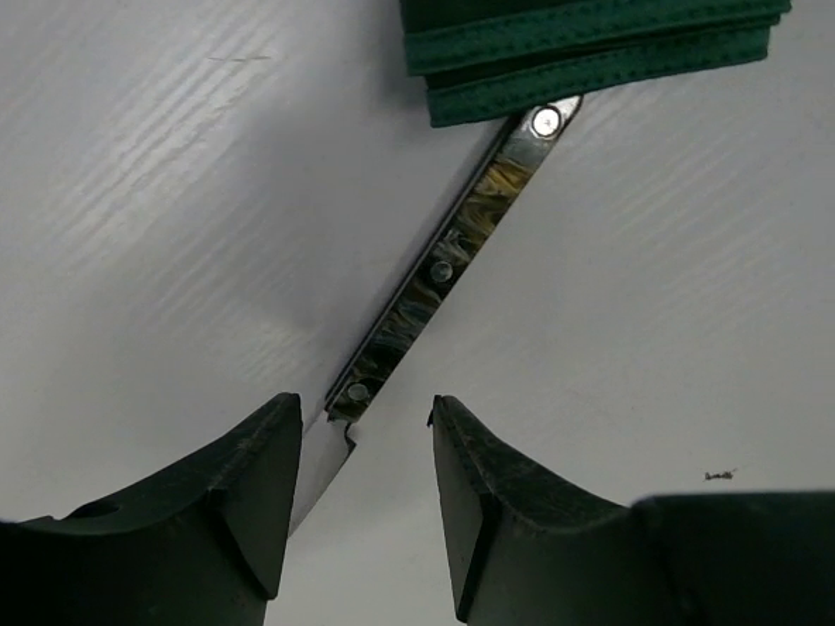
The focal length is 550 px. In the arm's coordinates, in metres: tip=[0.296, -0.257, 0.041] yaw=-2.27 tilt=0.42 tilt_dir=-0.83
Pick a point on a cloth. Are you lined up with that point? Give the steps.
Cloth: pixel (494, 57)
Spot straight below the gripper: (363, 361)
Gap right in the image: about 0.028 m
Gap up in the image: about 0.083 m
Image right, in the arm's axes = (cos(yaw), sin(yaw)) = (cos(-2.27), sin(-2.27)) = (-0.644, -0.765)
Image up, in the arm's axes = (-sin(yaw), cos(yaw)) = (0.765, -0.644)
Move = gap right * image right + gap up * image up = 0.028 * (-0.644, -0.765) + 0.083 * (0.765, -0.644) = (0.045, -0.075) m
Goal = tip + move = (0.296, -0.257) + (0.045, -0.075) = (0.341, -0.332) m
Distance to move = sqrt(0.045^2 + (-0.075)^2) = 0.087 m
Lined up (within 0.02 m)? 0.087 >= 0.02, so no
